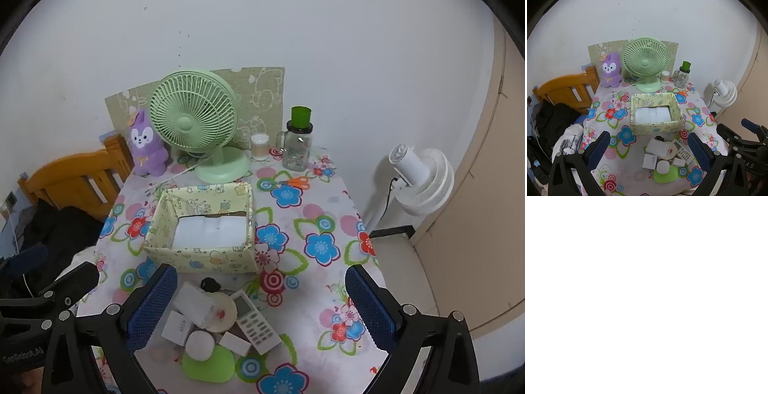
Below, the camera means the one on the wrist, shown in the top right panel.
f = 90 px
- lens-to-cotton-swab jar at (664, 76) distance (mm): 599
- the spot at (710, 68) depth (mm): 669
- the green desk fan at (646, 63) camera range (mm): 374
- the white remote at (683, 151)/the purple plush at (610, 71) farther from lens: purple plush
